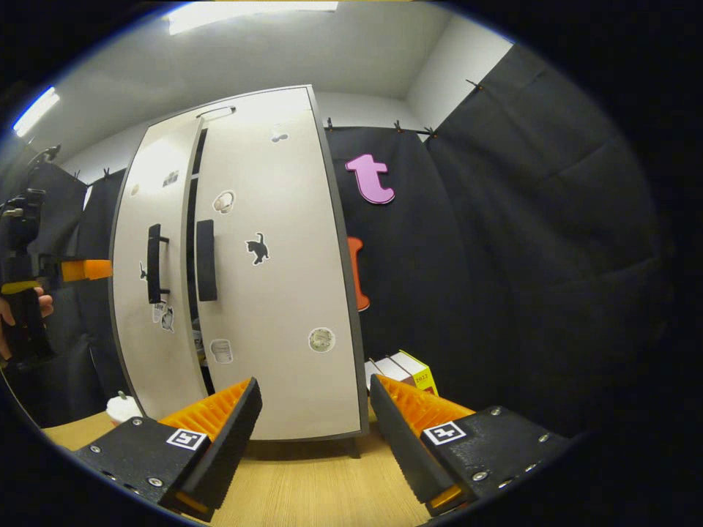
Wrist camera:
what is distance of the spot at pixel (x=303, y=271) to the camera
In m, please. 0.364 metres
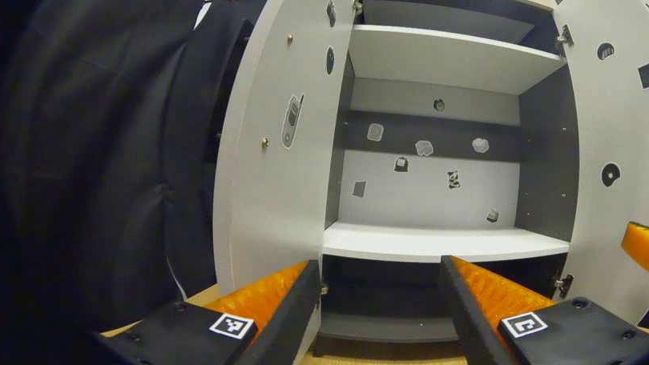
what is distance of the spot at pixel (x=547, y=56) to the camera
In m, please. 0.312 metres
